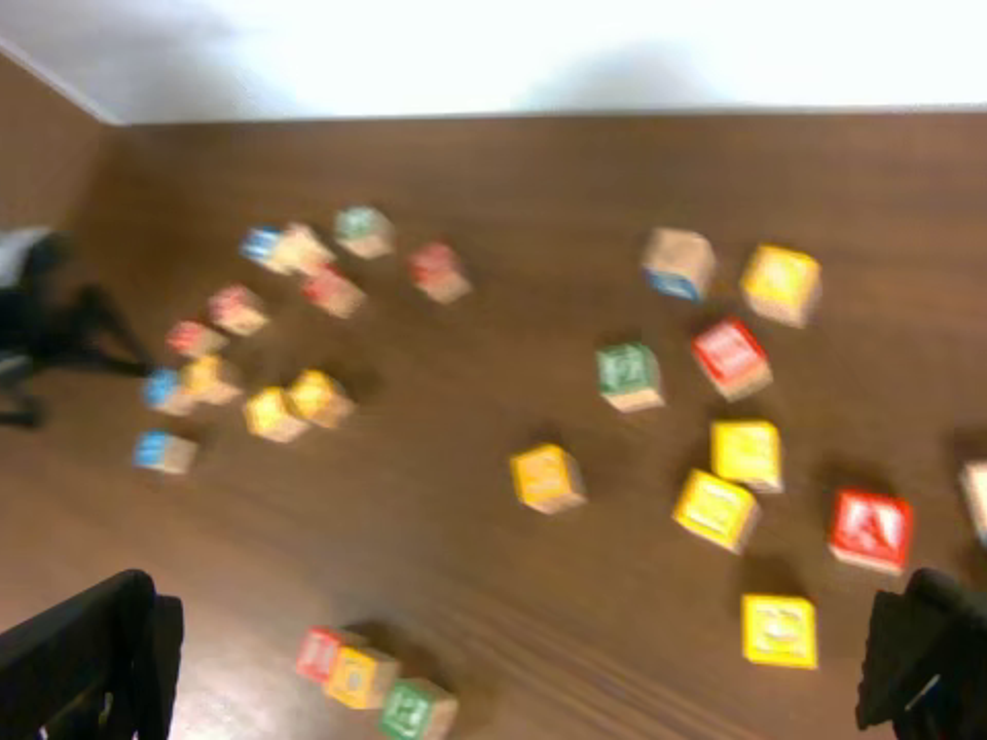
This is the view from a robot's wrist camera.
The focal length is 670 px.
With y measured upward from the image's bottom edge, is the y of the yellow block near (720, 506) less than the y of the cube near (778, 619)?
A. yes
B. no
B.

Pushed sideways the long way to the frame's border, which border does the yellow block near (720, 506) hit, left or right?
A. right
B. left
B.

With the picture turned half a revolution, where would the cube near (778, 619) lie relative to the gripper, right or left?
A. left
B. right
A.

